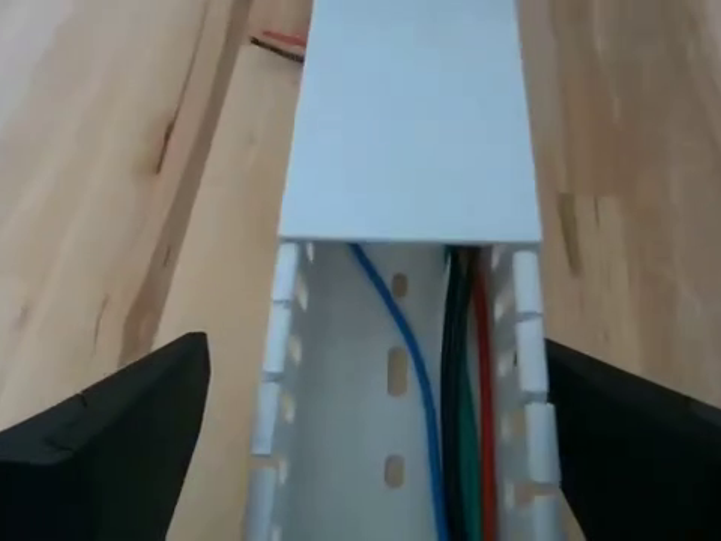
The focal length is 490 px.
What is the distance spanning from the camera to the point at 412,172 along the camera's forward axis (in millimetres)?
109

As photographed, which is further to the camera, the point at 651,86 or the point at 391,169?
the point at 651,86

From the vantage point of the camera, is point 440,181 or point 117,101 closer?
point 440,181

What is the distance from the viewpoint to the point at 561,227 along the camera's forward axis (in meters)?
0.150

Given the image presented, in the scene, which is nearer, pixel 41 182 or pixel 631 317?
pixel 631 317

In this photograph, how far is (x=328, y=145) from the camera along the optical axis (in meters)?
0.114

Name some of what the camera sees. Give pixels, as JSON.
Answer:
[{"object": "cables", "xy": [451, 406]}]

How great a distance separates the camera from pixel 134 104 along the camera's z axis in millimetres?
191

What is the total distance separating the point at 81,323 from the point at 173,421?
8.2cm

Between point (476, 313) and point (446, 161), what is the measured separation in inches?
1.71

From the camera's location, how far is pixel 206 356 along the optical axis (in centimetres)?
10.3

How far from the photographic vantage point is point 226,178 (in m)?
0.166

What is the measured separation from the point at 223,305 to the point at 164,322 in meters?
0.018

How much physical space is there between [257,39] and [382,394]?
15.2 cm

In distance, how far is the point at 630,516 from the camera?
76mm

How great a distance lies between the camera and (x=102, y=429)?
0.061m

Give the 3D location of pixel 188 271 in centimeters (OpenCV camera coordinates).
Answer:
(-5.4, 0.0, 14.8)

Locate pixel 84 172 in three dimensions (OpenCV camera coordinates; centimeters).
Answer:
(-10.4, -3.7, 17.6)
